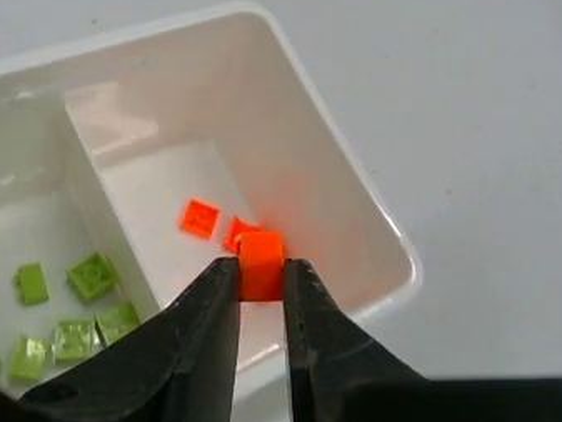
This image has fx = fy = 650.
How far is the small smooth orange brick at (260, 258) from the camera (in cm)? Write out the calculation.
Real size ≈ 1.6 cm
Edge pixels: (260, 231), (260, 301)
Size in the image = 301 - 231 = 70 px
Depth = focal length × real size / size in the image = 650 × 1.6 / 70 = 14.9 cm
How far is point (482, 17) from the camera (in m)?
0.448
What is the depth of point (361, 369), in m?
0.083
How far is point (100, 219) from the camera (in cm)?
27.7
